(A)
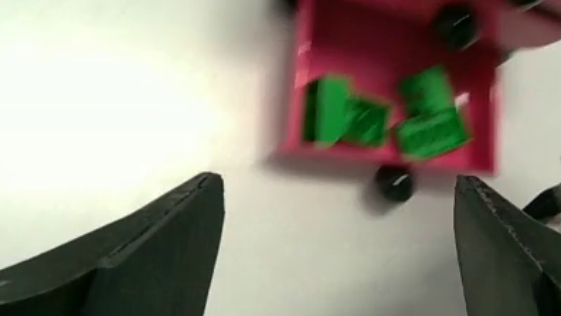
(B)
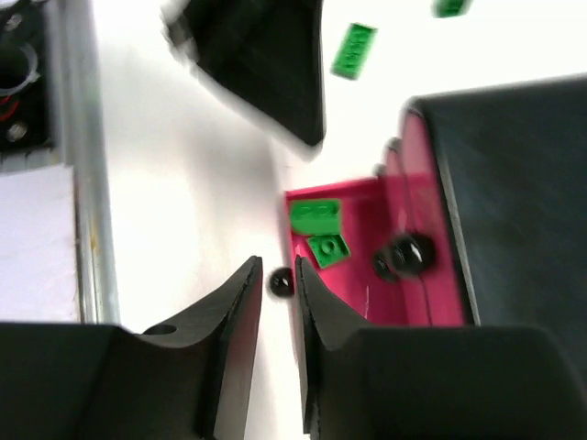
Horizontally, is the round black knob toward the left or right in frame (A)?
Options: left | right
right
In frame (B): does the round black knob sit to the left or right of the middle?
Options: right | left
right
